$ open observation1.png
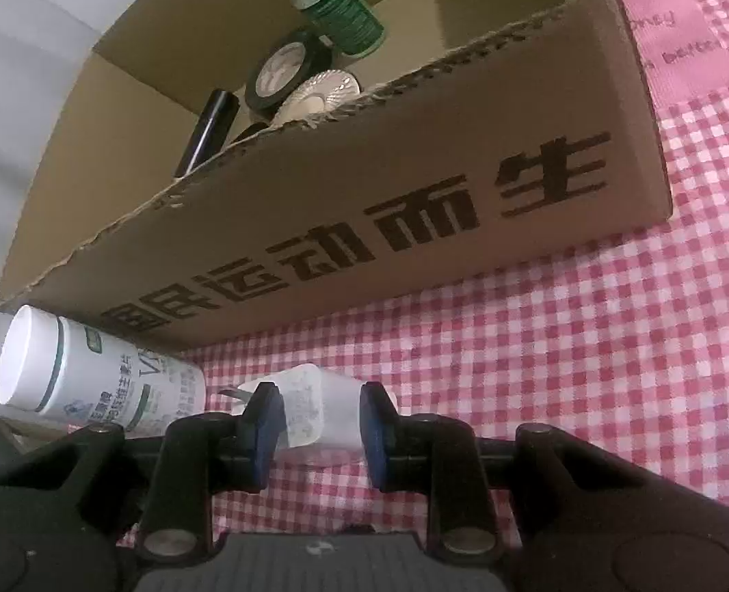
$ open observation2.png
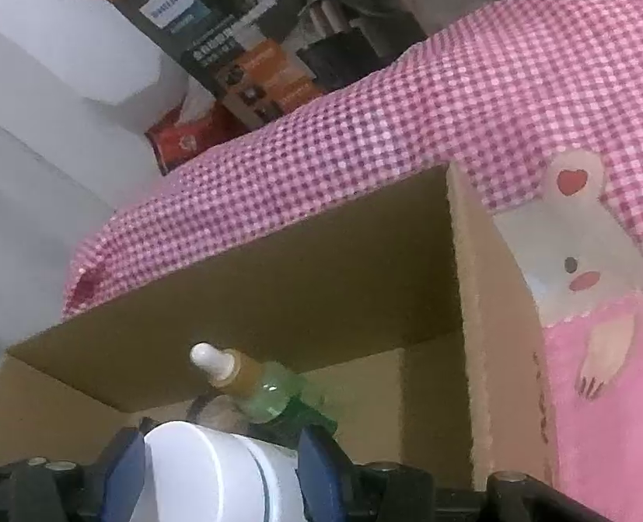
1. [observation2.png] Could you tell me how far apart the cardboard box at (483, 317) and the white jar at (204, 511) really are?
9.5 cm or so.
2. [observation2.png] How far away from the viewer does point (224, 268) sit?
The camera is 25.3 cm from point (224, 268).
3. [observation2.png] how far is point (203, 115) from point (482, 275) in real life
Estimated: 123.7 cm.
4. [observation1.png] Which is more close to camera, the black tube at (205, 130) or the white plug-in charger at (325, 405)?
It's the white plug-in charger.
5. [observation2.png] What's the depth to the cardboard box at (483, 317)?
I'd say 16.7 cm.
